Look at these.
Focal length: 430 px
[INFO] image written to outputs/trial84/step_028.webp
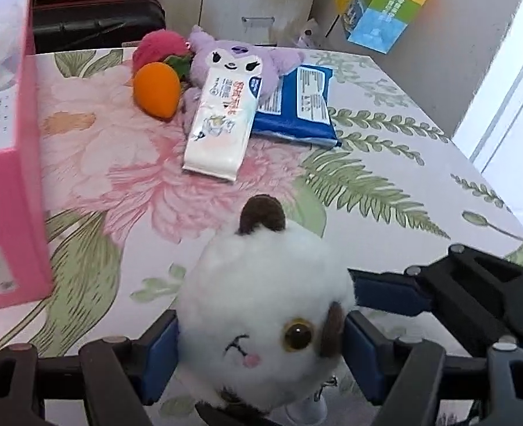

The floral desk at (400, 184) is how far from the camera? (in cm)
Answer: 35.9
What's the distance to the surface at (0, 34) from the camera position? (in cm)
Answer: 30.4
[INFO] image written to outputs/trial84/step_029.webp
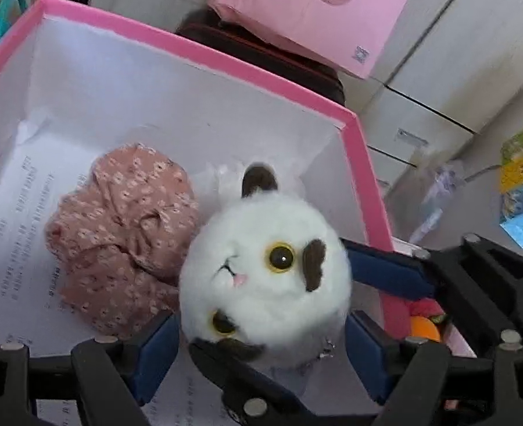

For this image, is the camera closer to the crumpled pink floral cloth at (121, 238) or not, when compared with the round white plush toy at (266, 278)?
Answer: No
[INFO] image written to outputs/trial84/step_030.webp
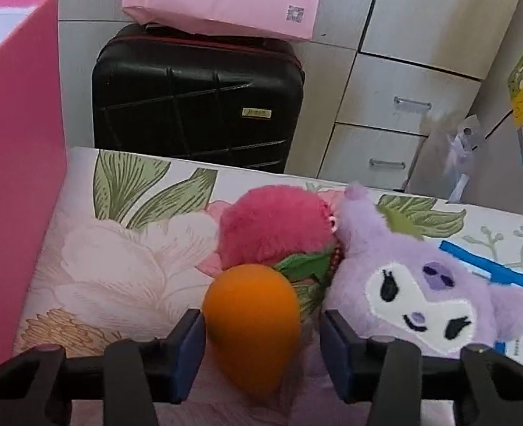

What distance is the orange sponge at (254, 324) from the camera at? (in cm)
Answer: 15.7
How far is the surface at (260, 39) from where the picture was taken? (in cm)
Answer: 70.6
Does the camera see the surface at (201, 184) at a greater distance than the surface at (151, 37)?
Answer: No
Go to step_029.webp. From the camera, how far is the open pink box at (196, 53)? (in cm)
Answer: 22.8
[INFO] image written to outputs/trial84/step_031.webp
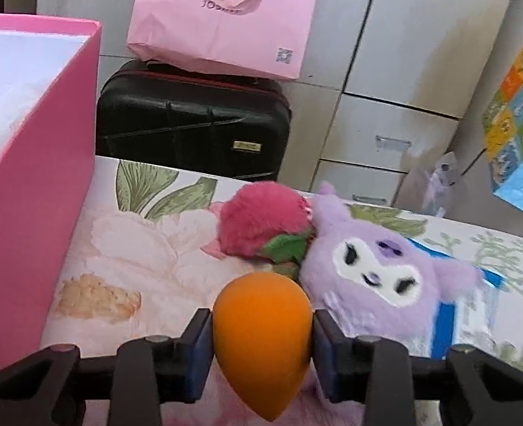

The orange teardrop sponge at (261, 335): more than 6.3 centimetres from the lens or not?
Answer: Yes
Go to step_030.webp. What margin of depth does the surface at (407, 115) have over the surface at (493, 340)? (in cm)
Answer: 82.0
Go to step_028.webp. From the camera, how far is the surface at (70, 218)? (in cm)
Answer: 26.2
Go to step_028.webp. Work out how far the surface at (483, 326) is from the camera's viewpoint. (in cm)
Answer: 14.7
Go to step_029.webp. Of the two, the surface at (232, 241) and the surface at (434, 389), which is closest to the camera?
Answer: surface at (434, 389)
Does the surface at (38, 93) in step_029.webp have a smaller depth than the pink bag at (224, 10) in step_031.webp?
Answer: Yes
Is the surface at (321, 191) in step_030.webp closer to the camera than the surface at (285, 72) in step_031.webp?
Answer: Yes
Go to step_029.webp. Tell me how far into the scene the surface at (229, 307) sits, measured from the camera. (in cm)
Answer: 14.2
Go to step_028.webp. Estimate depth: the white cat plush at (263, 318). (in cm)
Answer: 13.5
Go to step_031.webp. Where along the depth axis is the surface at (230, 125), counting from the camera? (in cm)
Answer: 72.5
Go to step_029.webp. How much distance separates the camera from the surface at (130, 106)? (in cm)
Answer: 25.2
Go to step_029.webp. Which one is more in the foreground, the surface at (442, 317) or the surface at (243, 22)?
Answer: surface at (442, 317)
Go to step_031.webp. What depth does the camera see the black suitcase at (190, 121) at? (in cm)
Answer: 71.5
